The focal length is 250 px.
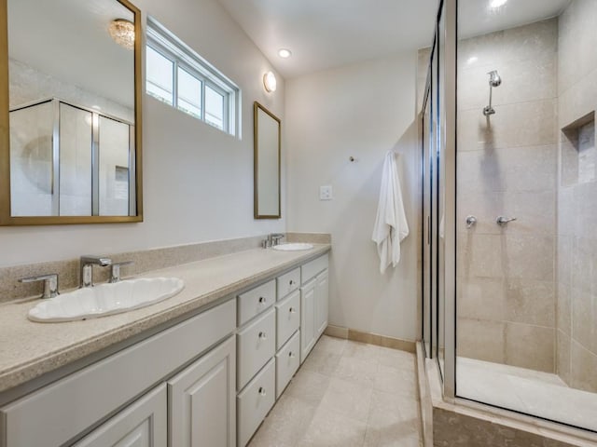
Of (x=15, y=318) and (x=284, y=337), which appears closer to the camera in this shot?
(x=15, y=318)

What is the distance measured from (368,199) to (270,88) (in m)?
1.38

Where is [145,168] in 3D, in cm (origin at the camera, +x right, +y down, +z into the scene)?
(-78, -28, 128)

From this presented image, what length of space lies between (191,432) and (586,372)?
203 cm

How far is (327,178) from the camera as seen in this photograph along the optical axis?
2.49 metres

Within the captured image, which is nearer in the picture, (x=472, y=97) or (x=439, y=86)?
(x=439, y=86)

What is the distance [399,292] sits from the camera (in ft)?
7.31

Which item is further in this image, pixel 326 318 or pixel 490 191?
pixel 326 318

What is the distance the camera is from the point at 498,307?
5.95ft

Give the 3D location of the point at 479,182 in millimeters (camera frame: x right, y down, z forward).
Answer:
(1318, -295, 1836)

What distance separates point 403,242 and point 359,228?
400 mm

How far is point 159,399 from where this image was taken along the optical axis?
0.76 meters

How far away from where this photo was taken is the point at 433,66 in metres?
1.57

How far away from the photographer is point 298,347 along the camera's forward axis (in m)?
1.80

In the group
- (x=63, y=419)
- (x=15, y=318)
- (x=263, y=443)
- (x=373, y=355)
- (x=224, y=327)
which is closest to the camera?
(x=63, y=419)

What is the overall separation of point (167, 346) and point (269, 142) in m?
1.94

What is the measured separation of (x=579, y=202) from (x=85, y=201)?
252cm

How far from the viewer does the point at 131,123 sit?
119cm

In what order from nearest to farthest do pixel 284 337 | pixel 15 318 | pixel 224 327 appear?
pixel 15 318 → pixel 224 327 → pixel 284 337

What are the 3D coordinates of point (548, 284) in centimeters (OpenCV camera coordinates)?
(167, 41, 168)

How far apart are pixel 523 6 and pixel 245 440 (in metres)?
2.93

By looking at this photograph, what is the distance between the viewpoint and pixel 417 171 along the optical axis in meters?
2.15

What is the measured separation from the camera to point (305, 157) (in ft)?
8.49
